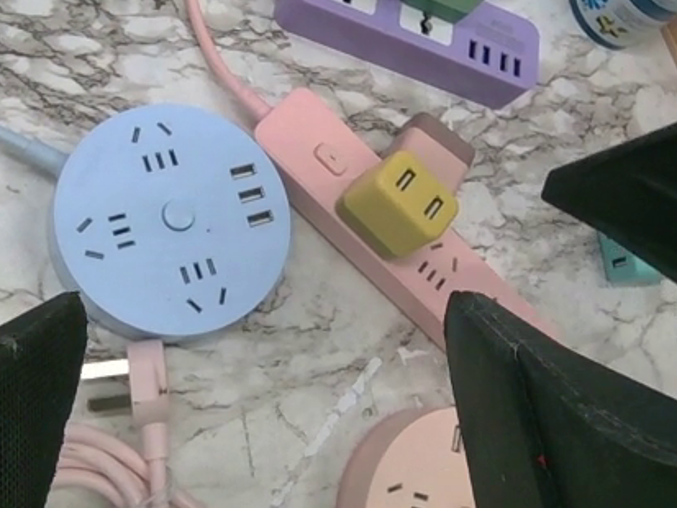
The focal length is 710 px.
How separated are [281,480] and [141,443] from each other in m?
0.07

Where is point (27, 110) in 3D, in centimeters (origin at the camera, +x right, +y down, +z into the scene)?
(-14.7, -6.8, 32.4)

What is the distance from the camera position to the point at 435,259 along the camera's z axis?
369 mm

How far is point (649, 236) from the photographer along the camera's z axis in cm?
23.9

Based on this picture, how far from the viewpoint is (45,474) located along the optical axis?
0.12 metres

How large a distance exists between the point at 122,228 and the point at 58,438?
18.3 cm

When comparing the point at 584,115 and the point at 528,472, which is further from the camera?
the point at 584,115

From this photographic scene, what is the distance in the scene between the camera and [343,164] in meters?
0.36

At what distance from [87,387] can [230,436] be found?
2.84 inches

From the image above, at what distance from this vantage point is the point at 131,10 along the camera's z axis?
1.172 feet

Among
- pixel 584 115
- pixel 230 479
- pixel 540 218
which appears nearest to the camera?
pixel 230 479

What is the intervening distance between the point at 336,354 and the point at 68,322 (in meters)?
0.24

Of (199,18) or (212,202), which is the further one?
(199,18)

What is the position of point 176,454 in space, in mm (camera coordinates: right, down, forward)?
(-74, 91, 322)

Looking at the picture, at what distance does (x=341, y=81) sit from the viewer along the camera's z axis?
0.40m

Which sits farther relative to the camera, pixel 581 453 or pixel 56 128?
pixel 56 128

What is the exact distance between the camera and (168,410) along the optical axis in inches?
11.65

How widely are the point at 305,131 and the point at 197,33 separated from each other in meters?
0.08

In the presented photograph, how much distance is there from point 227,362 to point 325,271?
0.233 ft

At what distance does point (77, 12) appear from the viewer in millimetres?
344

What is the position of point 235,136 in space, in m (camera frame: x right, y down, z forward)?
(-0.050, -0.056, 0.335)

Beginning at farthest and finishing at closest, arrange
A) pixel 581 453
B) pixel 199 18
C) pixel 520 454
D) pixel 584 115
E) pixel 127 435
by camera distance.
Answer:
pixel 584 115, pixel 199 18, pixel 127 435, pixel 520 454, pixel 581 453

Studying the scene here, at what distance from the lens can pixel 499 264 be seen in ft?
1.38
